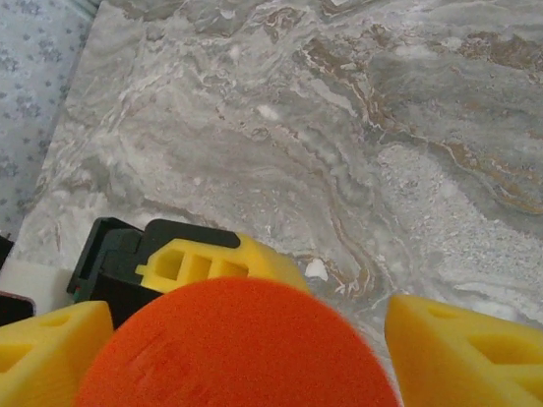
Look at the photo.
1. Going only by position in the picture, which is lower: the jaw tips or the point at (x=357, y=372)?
The point at (x=357, y=372)
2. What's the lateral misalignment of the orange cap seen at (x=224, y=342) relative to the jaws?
Left: 0.4 cm
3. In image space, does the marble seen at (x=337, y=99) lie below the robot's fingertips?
No
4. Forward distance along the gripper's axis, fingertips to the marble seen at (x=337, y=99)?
Approx. 30.9 cm
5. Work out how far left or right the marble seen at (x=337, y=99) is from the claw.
Right: 9.4 cm
